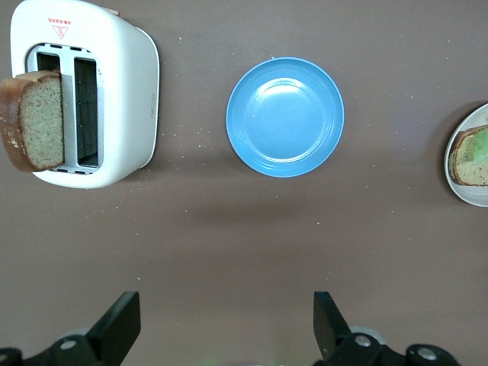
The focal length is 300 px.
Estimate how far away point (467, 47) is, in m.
0.493
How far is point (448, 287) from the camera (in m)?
0.628
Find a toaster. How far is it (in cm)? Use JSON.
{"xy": [105, 59], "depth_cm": 33.8}
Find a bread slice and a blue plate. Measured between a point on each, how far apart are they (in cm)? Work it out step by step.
Bread slice: at (31, 108), depth: about 30.2 cm
Blue plate: at (285, 107), depth: about 50.6 cm
Difference in the image plane: about 29.4 cm
Depth difference = 50.6 - 30.2 = 20.4 cm
Distance = sqrt(difference in the image plane^2 + depth difference^2) = sqrt(29.4^2 + 20.4^2) = 35.8 cm
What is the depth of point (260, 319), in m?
0.639
